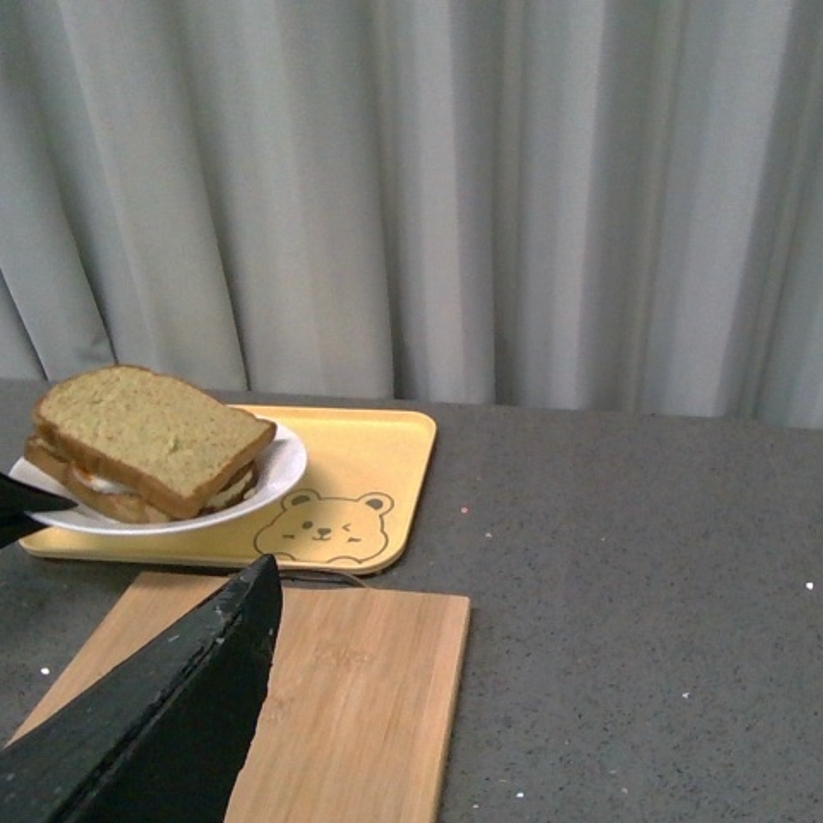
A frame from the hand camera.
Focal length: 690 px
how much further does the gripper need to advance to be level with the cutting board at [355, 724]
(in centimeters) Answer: ~16.3cm
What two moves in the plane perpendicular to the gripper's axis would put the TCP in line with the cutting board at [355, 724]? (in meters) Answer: Left by 0.083m and down by 0.262m
